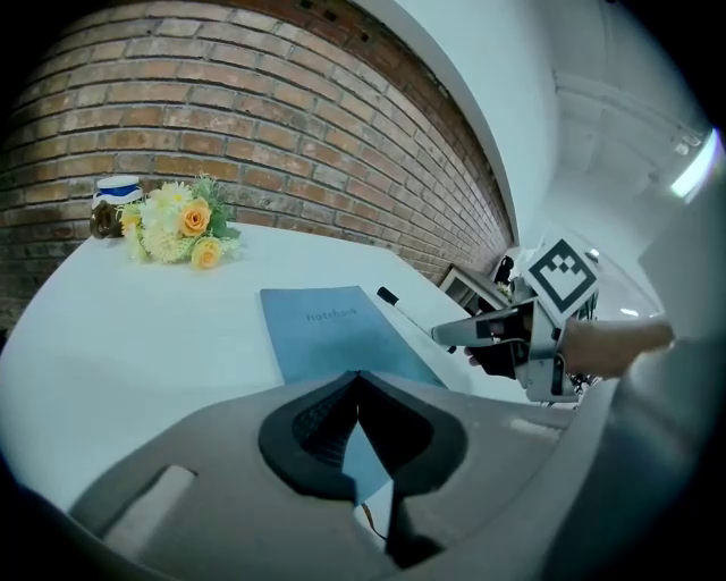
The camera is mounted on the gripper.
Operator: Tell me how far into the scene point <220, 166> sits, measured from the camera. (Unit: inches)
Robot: ~12.1 inches.
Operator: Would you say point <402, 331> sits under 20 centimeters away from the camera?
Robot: No.
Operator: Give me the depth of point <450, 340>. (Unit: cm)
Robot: ~18.8 centimeters.
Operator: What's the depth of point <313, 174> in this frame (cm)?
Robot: ~44.8 centimeters.
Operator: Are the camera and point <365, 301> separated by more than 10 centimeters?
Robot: Yes.
